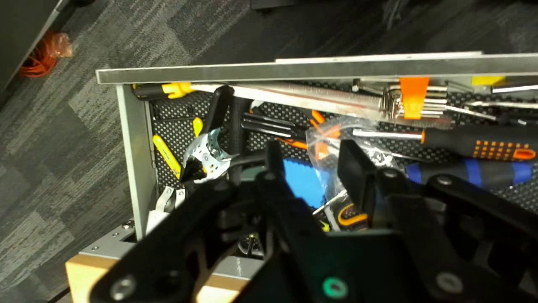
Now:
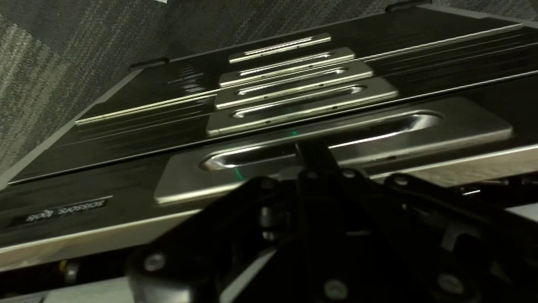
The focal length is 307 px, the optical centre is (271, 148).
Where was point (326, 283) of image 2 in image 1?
on the gripper
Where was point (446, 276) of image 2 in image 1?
on the gripper
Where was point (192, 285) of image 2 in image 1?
on the gripper
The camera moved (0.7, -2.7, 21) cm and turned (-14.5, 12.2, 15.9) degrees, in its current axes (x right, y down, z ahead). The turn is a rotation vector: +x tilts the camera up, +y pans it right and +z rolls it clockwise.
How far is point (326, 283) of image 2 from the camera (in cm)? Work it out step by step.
Same point in image 1: it moves with the camera, so can't triangulate
Estimated depth ≈ 7.2 cm
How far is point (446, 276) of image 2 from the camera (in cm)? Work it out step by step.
Same point in image 1: it moves with the camera, so can't triangulate
Estimated depth ≈ 7.2 cm
